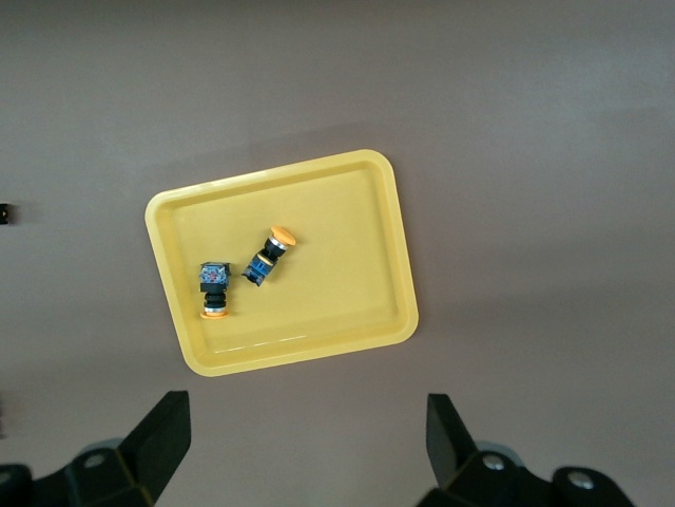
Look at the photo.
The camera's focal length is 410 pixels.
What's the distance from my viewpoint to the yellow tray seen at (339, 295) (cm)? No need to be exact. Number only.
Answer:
58
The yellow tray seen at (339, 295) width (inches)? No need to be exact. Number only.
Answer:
13
